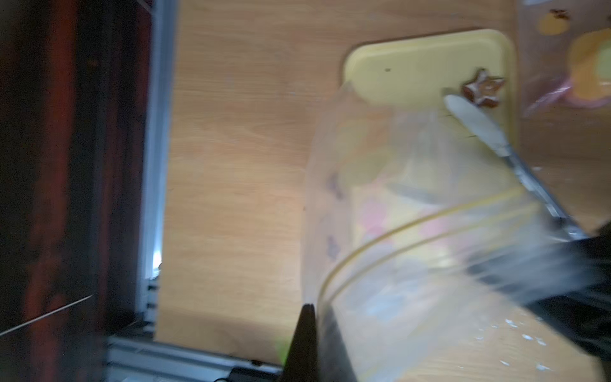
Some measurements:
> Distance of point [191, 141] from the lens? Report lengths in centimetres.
33.9 centimetres
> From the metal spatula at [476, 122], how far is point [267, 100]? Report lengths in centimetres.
29.8 centimetres
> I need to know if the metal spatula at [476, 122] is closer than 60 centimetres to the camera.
Yes
